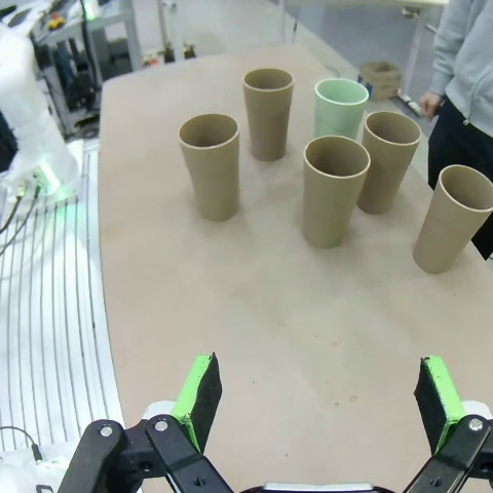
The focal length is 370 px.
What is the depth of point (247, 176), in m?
0.67
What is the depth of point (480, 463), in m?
0.08
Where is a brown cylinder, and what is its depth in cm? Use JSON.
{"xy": [387, 159], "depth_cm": 51.1}
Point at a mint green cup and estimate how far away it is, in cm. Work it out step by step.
Location: (332, 105)
Opposite edges: (315, 108), (365, 108)
Size in the image = 365 - 315 = 50 px
Actual size ~ 8.0 cm
Distance from the camera = focal length * actual size / size in the image = 370 * 8.0 / 50 = 59.2 cm
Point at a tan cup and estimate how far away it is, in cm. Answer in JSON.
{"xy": [432, 251], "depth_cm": 52.0}
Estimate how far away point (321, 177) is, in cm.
44.6
